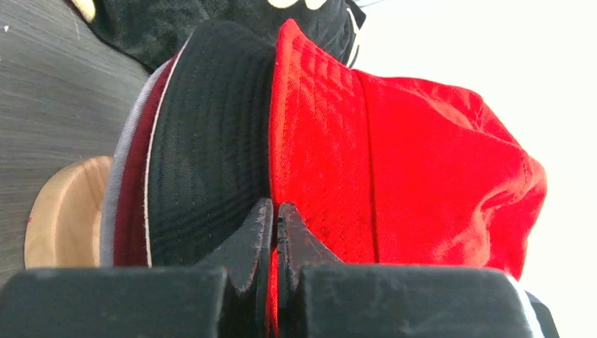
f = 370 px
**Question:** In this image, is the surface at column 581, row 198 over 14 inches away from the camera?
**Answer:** Yes

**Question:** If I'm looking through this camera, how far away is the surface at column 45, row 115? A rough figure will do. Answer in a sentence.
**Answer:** That's 10 inches.

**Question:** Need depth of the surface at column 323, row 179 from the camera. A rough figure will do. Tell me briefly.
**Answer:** Estimated at 6 inches.

